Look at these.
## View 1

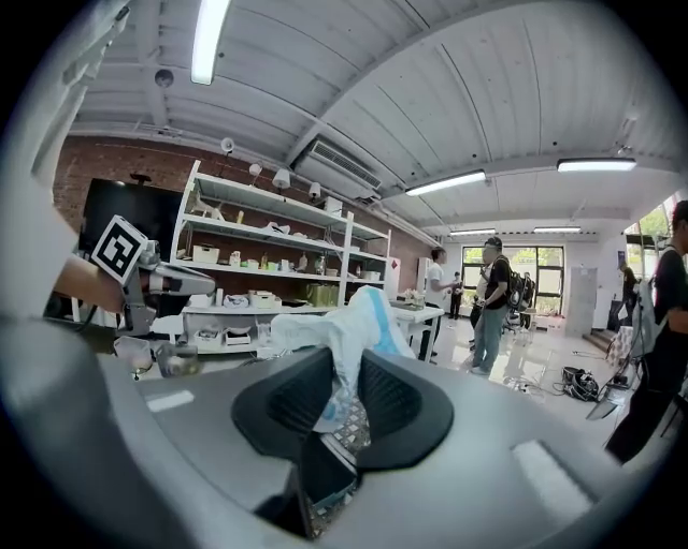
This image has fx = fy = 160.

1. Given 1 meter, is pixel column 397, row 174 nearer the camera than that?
No.
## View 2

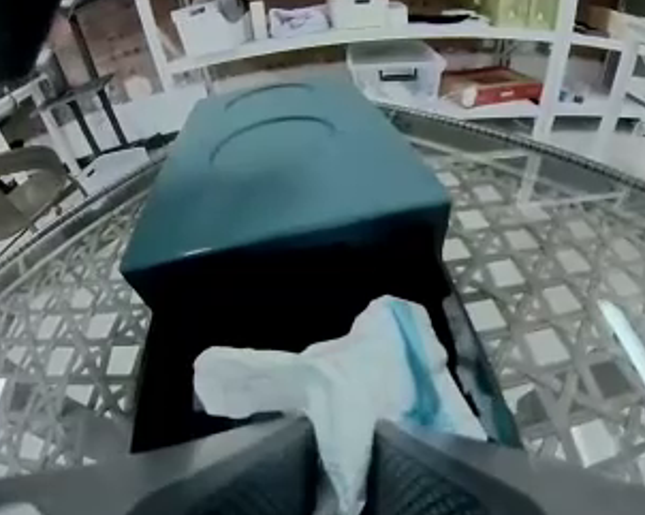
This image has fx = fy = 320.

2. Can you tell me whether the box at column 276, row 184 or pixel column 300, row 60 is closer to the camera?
The box at column 276, row 184, by the look of it.
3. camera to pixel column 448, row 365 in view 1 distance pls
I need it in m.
Looks like 1.78 meters.
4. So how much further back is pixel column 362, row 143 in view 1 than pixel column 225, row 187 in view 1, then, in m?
0.56 meters more distance.
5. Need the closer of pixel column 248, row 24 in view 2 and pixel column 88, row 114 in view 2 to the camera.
That would be pixel column 248, row 24 in view 2.
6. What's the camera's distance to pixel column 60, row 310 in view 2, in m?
Roughly 0.23 meters from the viewpoint.
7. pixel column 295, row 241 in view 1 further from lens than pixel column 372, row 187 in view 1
No.
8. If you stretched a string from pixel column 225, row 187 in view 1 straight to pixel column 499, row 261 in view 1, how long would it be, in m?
Just about 3.19 meters.
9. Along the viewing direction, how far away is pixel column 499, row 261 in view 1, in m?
I'd estimate 1.53 meters.
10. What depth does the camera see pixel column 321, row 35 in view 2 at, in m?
Depth: 1.27 meters.
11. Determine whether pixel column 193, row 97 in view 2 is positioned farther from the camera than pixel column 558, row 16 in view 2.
Yes.
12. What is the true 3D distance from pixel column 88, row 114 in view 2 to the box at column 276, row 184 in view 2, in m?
Roughly 2.61 meters in a straight line.
